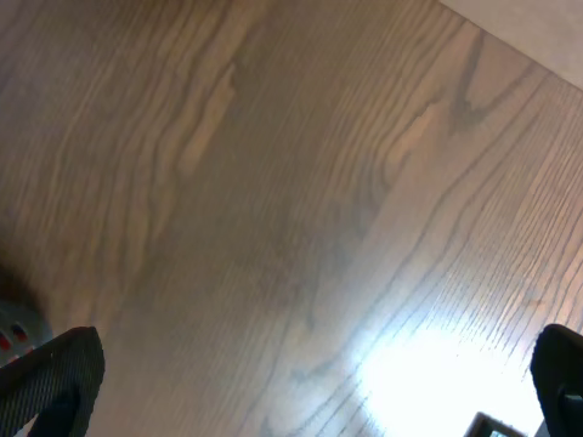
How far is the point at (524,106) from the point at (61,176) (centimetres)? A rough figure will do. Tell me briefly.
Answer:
A string stretched from the point at (524,106) to the point at (61,176) would measure 47 cm.
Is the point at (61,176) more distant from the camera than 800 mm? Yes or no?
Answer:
no
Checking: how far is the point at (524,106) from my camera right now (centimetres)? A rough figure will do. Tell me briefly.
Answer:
The distance from the camera to the point at (524,106) is 39 cm.
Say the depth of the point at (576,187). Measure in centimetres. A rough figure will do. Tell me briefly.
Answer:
The point at (576,187) sits 39 cm from the camera.
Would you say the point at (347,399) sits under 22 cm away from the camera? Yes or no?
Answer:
no
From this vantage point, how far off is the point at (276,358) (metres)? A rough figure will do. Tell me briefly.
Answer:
Looking through the camera, the point at (276,358) is about 0.40 m away.
